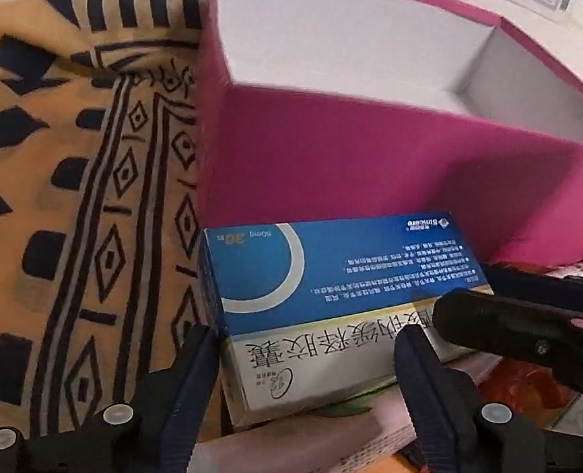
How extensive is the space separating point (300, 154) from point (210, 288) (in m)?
0.058

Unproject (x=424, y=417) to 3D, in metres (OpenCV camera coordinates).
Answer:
(0.031, 0.044, 0.089)

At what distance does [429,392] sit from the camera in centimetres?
8.8

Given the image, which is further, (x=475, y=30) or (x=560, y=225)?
(x=475, y=30)

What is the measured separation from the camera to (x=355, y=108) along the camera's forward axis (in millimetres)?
136

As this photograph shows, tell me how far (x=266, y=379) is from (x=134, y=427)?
0.043 meters

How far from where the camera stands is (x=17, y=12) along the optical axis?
0.925 ft

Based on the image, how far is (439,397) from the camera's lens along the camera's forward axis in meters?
0.083

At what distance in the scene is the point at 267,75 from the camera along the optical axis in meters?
0.350

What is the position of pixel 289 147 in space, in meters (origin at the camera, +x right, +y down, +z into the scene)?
(-0.001, -0.032, 0.145)

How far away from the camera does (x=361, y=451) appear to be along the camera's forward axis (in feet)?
0.382

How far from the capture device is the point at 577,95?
271mm

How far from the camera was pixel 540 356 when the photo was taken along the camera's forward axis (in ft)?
0.341

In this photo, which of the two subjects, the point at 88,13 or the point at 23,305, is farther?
the point at 88,13

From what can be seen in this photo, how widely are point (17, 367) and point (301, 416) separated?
4.82 inches

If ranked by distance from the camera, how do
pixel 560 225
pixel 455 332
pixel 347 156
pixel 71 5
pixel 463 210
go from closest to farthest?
pixel 455 332 → pixel 347 156 → pixel 463 210 → pixel 560 225 → pixel 71 5

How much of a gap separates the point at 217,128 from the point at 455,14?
12.87 inches

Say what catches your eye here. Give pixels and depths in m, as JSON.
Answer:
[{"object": "pink box", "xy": [373, 165], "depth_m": 0.158}, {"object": "pale pink tube", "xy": [306, 461], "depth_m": 0.109}]
